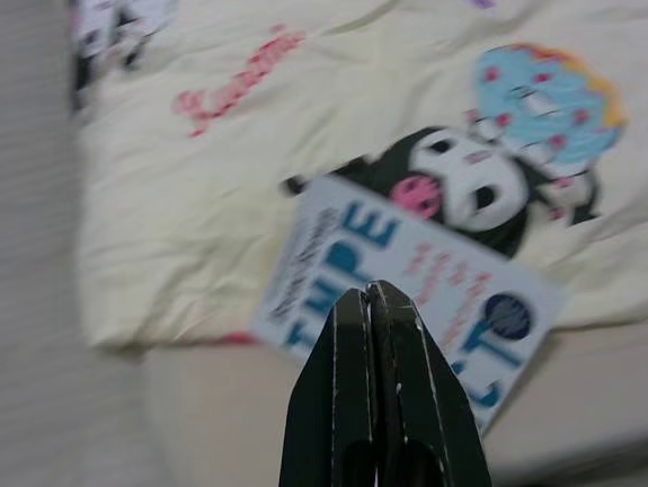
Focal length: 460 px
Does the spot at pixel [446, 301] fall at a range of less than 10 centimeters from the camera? No
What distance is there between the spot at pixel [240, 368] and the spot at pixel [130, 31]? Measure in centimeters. 35.0 centimeters
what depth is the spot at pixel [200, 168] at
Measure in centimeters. 41.0 centimeters
